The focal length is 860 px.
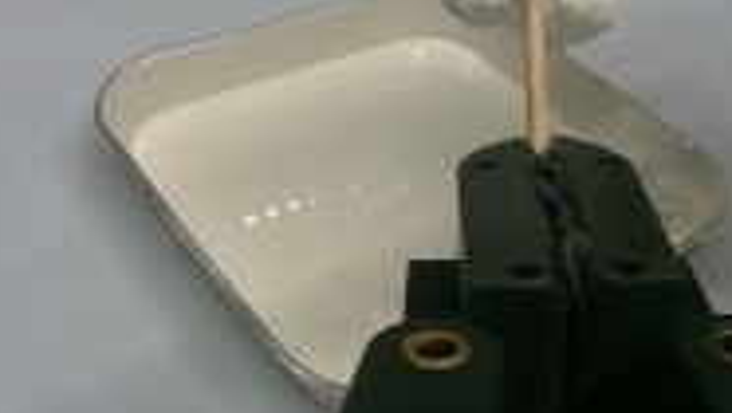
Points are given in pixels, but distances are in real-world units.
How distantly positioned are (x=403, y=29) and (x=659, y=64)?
0.342 feet

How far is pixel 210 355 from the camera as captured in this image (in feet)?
0.707

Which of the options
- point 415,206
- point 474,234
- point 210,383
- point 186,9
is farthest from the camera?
point 186,9

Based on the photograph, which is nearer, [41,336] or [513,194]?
[513,194]

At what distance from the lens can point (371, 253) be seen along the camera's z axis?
0.242m

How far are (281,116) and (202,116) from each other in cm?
2.5

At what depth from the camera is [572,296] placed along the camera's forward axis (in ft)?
0.259

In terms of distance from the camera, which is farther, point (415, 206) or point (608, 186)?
point (415, 206)

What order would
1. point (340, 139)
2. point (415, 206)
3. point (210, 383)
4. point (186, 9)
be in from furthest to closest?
point (186, 9) → point (340, 139) → point (415, 206) → point (210, 383)

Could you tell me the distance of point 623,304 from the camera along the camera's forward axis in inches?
2.98

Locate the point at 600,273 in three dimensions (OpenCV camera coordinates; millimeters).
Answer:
(21, 6, 76)

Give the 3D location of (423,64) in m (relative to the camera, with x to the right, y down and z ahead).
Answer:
(0.022, -0.053, 0.316)

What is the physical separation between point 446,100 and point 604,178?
0.681ft

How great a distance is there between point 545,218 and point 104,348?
15.3 cm

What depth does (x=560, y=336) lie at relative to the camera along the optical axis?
0.078m

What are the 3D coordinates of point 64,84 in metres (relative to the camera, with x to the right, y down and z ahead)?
(-0.099, -0.041, 0.295)

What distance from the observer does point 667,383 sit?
0.073 m

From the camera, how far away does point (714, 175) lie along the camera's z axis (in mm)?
252

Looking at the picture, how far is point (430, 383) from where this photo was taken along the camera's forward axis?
69mm

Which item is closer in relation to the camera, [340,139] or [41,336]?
[41,336]

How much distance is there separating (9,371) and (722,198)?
0.196 meters

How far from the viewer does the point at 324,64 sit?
0.310m
